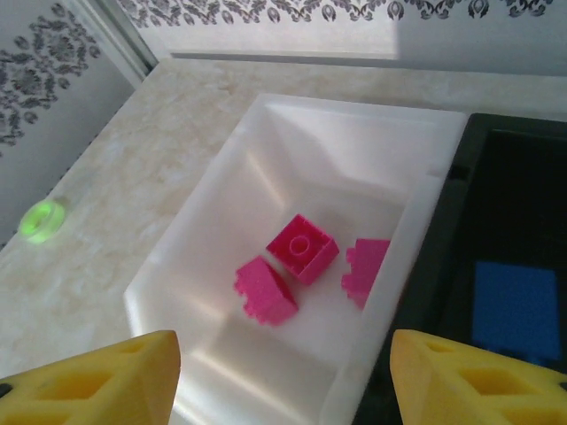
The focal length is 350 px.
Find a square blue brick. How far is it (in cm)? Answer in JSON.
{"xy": [516, 310], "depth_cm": 15.0}
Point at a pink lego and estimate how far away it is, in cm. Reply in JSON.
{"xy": [306, 250], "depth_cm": 21.3}
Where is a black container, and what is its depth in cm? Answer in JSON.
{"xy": [500, 212], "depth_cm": 18.1}
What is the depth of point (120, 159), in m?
0.374
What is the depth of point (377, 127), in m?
0.182
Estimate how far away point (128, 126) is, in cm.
40.4
